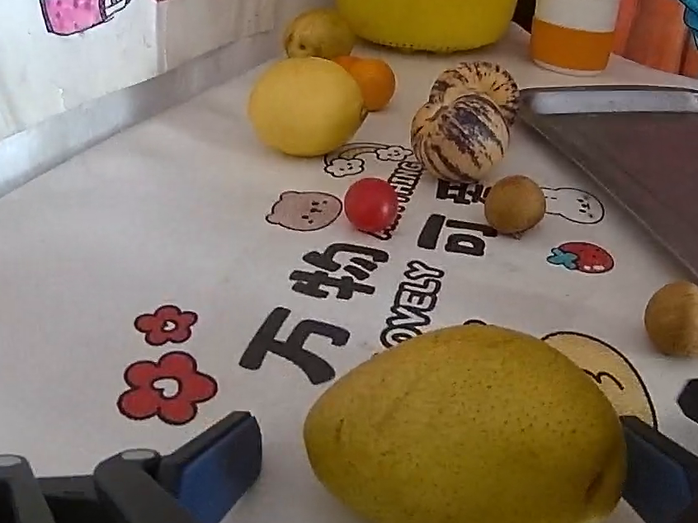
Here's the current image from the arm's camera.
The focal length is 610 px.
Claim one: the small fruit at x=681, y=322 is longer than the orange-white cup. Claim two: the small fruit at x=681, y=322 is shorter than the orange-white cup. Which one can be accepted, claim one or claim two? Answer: claim two
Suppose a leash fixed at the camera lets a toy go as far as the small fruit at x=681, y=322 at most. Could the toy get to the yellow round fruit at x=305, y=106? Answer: no
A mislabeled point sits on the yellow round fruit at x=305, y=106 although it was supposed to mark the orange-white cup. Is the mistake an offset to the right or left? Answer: left
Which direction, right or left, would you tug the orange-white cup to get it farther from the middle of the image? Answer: right
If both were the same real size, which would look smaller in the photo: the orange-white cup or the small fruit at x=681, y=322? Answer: the orange-white cup
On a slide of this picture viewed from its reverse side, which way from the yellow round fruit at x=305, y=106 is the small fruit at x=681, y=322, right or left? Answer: left
